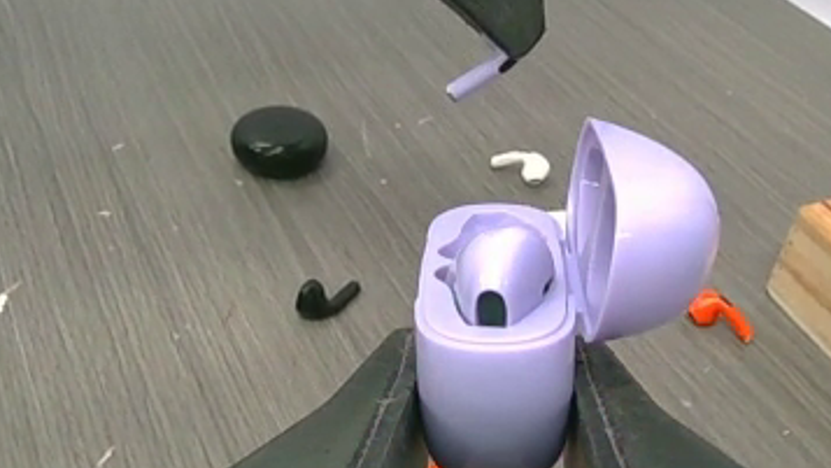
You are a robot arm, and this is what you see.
### A vertical line starts at the photo's centre and slides sideways. To reach a side edge without ever crossing the black disc, which way should it slide, right or left?
right

### Which way should the black disc slide to reach the farther side edge of the photo, right or left?
right

